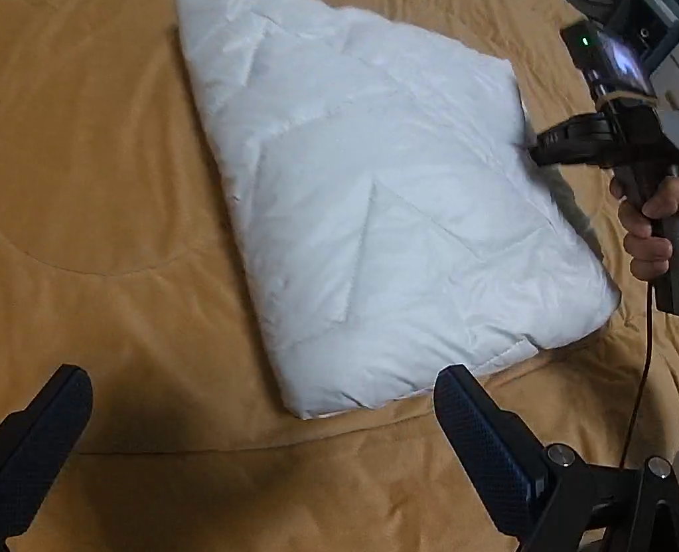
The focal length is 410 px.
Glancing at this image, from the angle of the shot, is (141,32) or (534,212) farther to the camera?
(141,32)

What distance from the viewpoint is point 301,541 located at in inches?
8.81

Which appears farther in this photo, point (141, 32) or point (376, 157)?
point (141, 32)

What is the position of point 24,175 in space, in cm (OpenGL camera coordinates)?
(-26.5, 8.4, -26.5)

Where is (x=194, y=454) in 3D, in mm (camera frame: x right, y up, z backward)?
(-88, -117, -233)

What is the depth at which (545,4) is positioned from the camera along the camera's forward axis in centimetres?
69.4

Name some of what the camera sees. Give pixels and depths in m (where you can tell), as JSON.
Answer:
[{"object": "cable", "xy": [643, 380]}, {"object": "mustard-coloured bed", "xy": [6, 202], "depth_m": 0.252}, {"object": "white padded garment", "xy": [378, 202], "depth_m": 0.228}]

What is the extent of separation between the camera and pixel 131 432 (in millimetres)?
226

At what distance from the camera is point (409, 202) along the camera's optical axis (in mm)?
230

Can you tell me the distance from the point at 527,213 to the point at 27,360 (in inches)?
14.10

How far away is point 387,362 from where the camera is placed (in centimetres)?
20.8

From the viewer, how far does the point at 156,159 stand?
0.307 meters

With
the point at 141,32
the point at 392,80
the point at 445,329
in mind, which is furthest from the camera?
the point at 141,32

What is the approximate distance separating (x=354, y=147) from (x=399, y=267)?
0.078m

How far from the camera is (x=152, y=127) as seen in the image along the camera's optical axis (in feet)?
1.040

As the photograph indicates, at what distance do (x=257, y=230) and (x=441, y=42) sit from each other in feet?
0.741

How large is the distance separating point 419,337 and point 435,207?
0.247 feet

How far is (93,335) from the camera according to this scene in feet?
0.792
